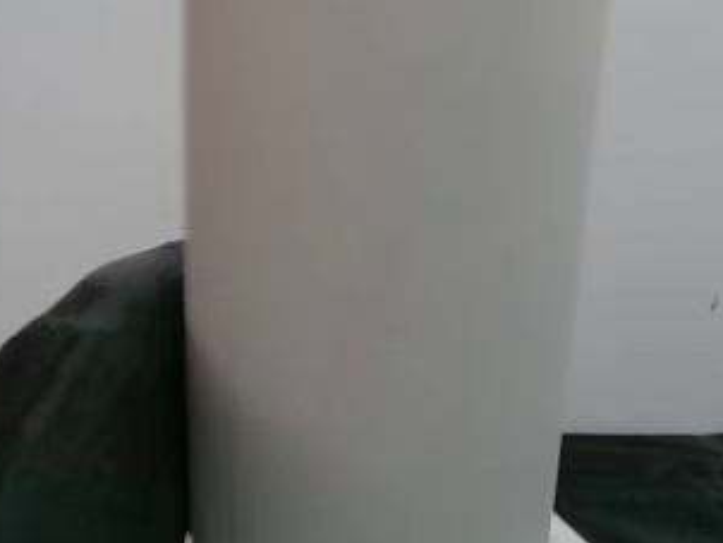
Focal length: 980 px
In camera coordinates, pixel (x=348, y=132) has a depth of 2.7 inches.
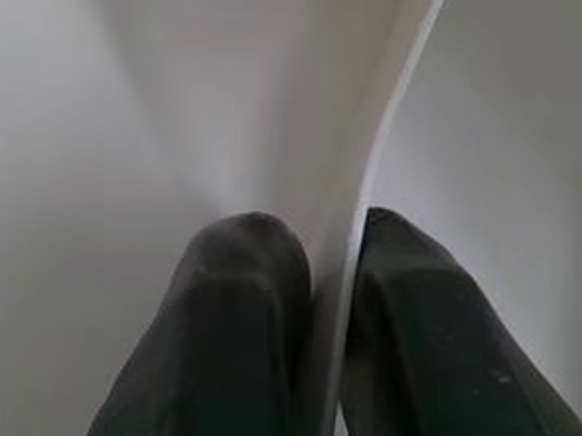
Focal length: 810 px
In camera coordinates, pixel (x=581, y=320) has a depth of 5.0 inches.
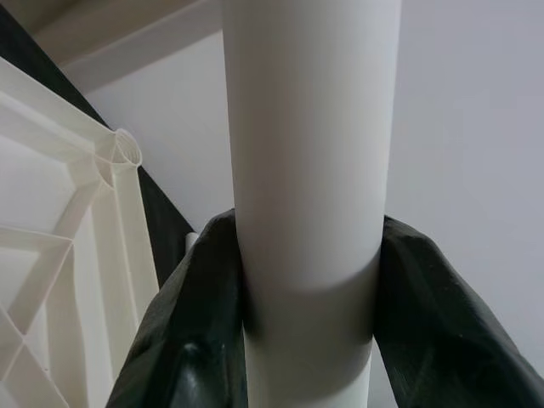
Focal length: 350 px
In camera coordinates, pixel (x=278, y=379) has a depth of 3.1 inches.
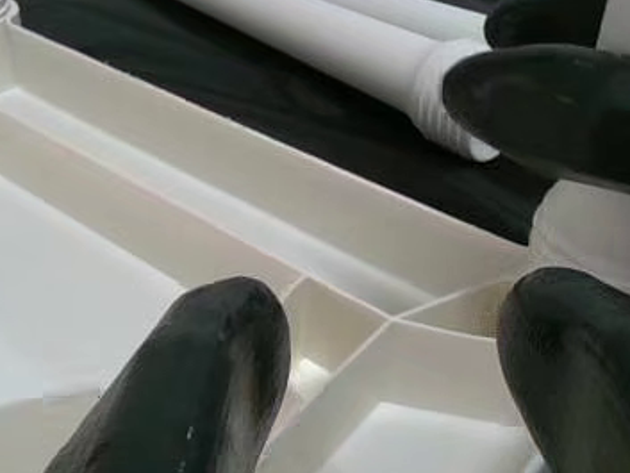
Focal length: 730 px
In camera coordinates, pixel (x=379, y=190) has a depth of 9.4 inches.
